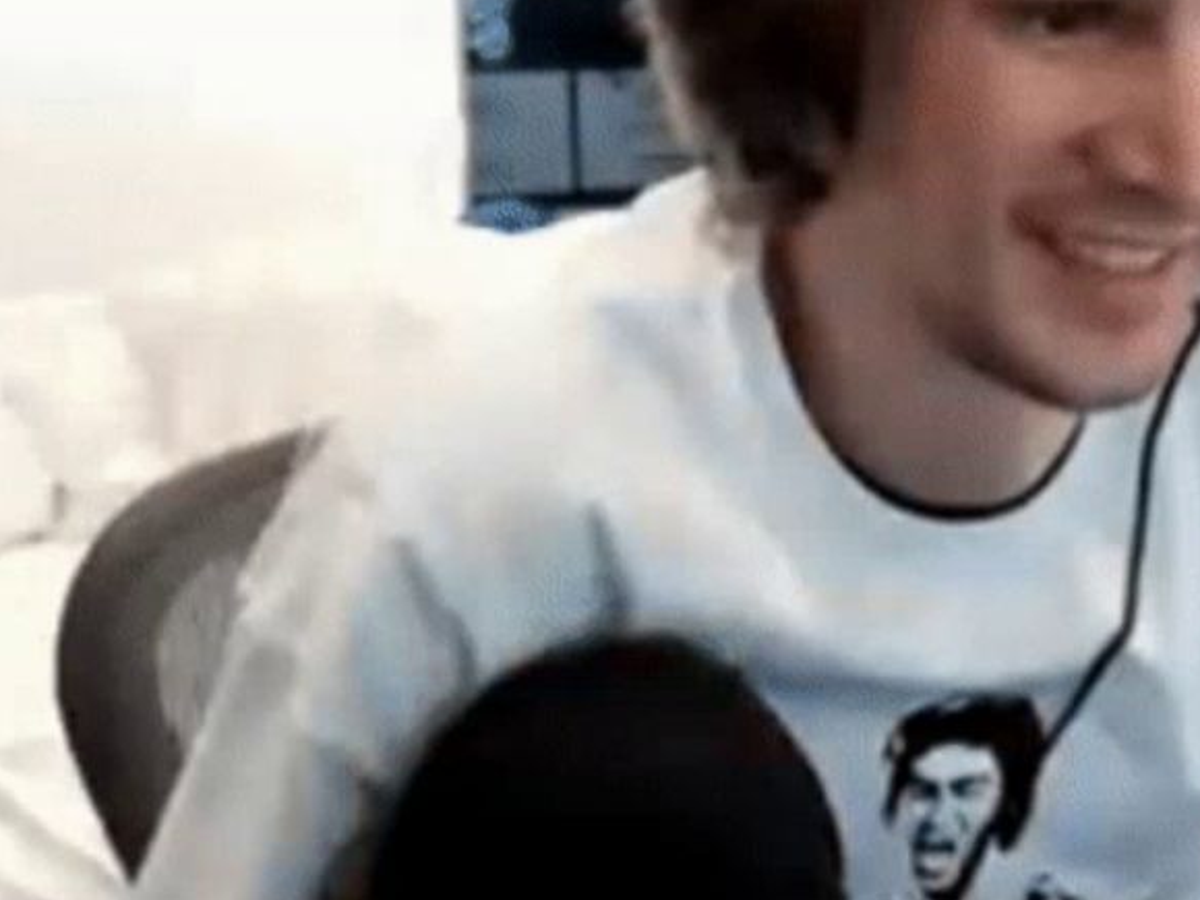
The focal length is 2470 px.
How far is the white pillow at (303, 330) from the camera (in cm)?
156.9
